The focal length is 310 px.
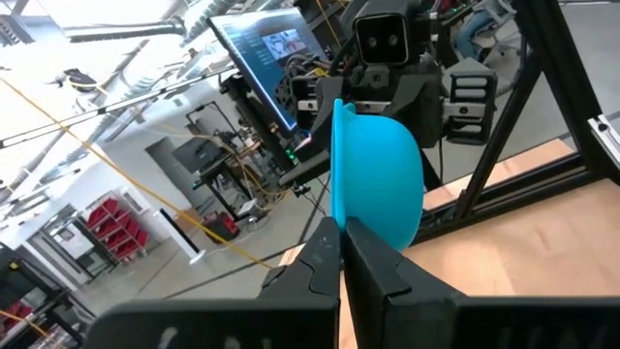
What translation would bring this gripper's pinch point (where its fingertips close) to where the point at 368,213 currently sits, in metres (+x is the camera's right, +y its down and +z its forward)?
(0.010, -0.006, 0.004)

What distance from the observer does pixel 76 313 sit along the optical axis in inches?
102.95

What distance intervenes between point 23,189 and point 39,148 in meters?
0.83

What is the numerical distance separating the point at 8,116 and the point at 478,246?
5.26m

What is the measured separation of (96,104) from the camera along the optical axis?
15.544 ft

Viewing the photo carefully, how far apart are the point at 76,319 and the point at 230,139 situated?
10.486ft

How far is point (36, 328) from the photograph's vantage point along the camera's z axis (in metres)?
2.10

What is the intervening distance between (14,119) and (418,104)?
5369 mm

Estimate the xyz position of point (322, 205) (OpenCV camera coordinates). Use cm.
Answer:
(11.1, 31.9, 366.2)

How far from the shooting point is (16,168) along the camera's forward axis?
15.474 feet

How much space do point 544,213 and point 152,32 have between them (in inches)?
187.58

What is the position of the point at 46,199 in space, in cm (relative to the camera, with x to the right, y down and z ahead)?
(-448.0, 36.5, 523.0)

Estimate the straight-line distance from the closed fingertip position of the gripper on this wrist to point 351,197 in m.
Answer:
0.01

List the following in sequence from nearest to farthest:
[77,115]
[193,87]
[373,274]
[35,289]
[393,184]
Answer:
1. [373,274]
2. [393,184]
3. [35,289]
4. [77,115]
5. [193,87]

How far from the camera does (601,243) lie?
1.339 ft

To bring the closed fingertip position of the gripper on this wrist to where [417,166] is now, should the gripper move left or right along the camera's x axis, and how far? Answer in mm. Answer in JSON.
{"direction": "right", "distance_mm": 32}

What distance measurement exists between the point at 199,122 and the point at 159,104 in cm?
82.8

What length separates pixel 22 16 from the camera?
270.8cm

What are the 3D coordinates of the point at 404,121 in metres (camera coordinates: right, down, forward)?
(0.070, -0.042, 0.238)

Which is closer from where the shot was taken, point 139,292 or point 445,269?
point 445,269

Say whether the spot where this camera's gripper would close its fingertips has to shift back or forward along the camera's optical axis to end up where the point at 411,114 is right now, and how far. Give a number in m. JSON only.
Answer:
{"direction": "forward", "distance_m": 0.128}

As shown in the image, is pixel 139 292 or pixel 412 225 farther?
pixel 139 292

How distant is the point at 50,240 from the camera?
512.1cm

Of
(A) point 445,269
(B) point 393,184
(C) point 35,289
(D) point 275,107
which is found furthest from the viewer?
(C) point 35,289

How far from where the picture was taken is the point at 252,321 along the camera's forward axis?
0.116 ft

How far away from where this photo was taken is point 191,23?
4.50 metres

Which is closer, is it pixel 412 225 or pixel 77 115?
pixel 412 225
